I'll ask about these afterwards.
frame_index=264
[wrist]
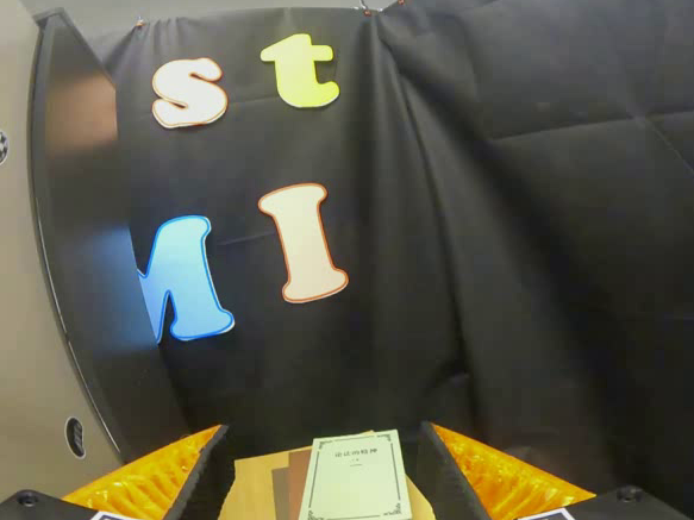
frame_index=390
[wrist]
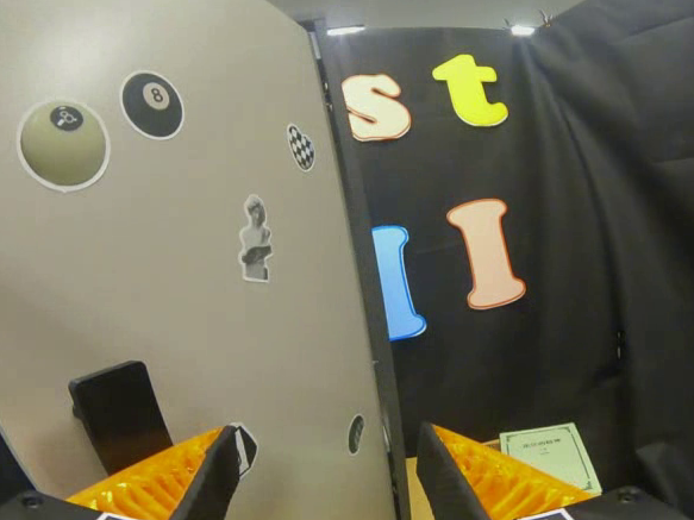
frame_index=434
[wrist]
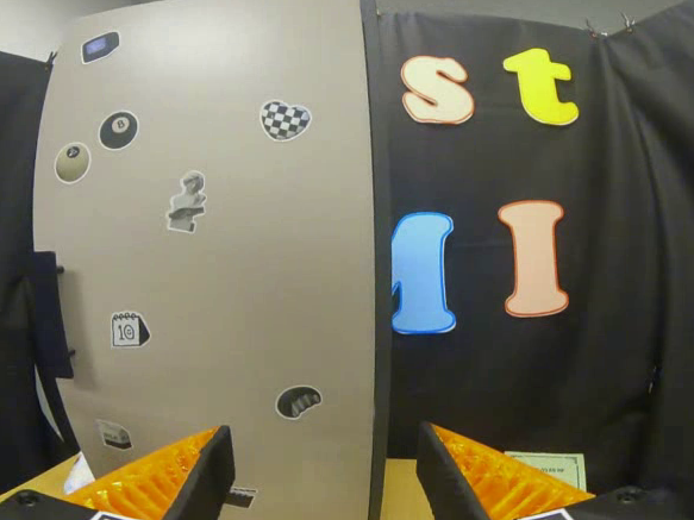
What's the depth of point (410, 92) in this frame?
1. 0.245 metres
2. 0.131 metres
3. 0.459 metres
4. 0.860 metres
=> 4
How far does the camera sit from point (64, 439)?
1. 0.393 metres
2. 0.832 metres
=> 2
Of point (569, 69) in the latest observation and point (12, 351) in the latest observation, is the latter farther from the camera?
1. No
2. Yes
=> 1
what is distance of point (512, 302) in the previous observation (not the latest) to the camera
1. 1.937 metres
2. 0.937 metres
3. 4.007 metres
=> 2
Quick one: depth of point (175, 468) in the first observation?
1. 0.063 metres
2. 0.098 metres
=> 2
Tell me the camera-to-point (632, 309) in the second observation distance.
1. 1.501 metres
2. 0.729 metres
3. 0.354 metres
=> 2
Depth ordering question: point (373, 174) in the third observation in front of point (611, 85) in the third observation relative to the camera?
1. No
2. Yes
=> 2
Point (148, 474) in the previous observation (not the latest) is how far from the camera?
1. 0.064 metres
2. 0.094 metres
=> 2
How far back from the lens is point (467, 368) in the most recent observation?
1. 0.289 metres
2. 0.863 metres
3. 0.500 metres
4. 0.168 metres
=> 2
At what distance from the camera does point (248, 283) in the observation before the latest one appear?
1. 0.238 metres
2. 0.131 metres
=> 1
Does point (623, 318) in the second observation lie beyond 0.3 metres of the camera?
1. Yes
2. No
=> 1
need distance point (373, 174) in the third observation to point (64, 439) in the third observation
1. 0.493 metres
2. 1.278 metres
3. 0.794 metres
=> 2
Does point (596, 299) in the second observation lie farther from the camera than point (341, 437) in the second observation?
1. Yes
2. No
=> 1
